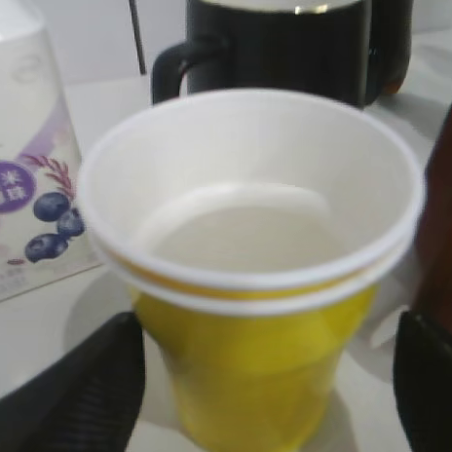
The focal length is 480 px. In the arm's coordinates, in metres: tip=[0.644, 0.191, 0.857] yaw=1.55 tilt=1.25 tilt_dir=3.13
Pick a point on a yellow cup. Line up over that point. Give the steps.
Yellow cup: at (252, 341)
Where the gripper would land: (267, 428)
Error right in the image ≈ -0.003 m
Error up in the image ≈ -0.017 m, after correcting for the viewing angle (in raw pixels, the point is above the landing spot)
Image right, in the arm's axes = (cos(yaw), sin(yaw)) = (cos(1.55), sin(1.55)) = (0.021, 1.000)
Image up, in the arm's axes = (-sin(yaw), cos(yaw)) = (-1.000, 0.021)
Move = error right × image right + error up × image up = -0.003 × (0.021, 1.000) + (-0.017) × (-1.000, 0.021) = (0.017, -0.003) m
Target = tip + move = (0.644, 0.191) + (0.017, -0.003) = (0.661, 0.188) m
Distance to move = √(0.017² + (-0.003)²) = 0.017 m
Lined up already (within 0.02 m)? 0.017 < 0.02, so yes
